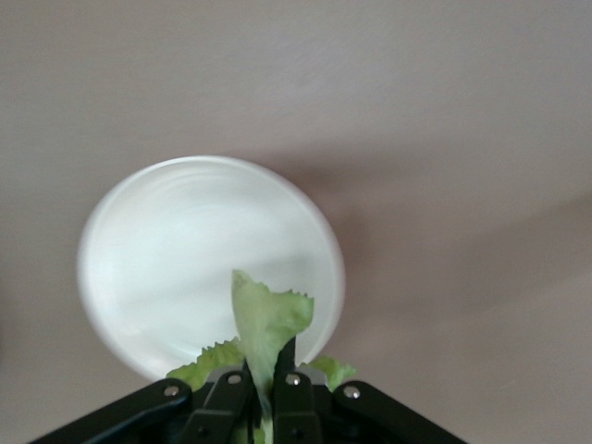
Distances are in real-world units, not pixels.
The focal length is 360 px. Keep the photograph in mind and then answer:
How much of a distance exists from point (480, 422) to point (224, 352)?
0.983 feet

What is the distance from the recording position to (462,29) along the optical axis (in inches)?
9.69

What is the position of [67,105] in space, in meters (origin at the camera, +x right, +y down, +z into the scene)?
(-0.173, -0.088, 0.266)

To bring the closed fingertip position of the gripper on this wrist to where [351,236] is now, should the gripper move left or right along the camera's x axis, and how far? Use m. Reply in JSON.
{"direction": "right", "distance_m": 0.054}

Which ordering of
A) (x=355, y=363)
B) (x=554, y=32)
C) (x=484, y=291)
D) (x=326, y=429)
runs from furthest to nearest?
(x=355, y=363)
(x=484, y=291)
(x=554, y=32)
(x=326, y=429)

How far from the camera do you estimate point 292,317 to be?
15.2 centimetres

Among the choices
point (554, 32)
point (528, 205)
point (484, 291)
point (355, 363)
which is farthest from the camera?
point (355, 363)

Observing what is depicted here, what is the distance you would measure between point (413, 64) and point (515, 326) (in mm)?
235

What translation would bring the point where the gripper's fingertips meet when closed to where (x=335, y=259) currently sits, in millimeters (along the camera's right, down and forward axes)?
(39, -32, 111)

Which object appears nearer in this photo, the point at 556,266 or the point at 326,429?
the point at 326,429

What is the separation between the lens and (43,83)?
0.263 metres

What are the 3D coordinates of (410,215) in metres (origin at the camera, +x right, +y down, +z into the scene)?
(0.088, -0.007, 0.283)

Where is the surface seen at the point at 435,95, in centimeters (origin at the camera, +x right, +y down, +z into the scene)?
(9.9, -9.3, 25.8)

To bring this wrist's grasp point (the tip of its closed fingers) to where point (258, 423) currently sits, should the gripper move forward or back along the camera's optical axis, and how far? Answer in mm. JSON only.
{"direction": "back", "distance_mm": 38}

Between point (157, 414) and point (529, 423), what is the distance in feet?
1.226

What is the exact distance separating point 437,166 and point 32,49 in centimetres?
30.9

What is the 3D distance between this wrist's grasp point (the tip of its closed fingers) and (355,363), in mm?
181

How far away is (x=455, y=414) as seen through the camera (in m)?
0.334

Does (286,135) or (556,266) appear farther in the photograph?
(556,266)

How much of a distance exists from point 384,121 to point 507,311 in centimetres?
19.3

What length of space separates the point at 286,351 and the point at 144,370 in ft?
0.727

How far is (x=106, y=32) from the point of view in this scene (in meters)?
0.252

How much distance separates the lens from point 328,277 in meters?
0.281

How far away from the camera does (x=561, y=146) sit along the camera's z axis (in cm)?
26.6

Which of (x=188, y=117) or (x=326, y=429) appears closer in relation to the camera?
(x=326, y=429)

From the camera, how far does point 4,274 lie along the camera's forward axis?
12.00 inches

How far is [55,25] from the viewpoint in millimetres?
252
